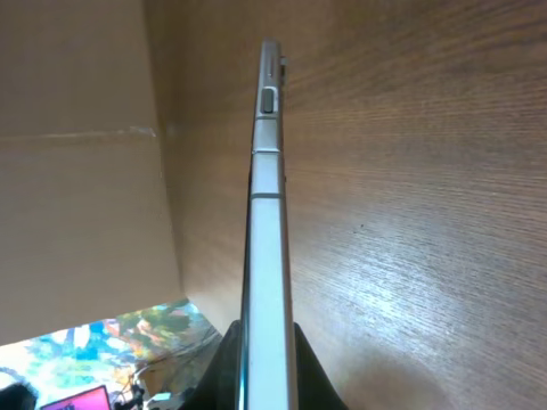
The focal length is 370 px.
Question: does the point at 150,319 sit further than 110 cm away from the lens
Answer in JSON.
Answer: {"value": true}

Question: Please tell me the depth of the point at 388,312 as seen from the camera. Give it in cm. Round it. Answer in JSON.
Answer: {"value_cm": 29}

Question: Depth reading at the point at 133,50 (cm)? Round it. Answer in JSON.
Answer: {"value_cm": 78}

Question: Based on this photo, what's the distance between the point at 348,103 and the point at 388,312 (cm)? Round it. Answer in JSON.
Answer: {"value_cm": 17}

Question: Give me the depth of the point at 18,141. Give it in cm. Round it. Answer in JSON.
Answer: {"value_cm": 71}

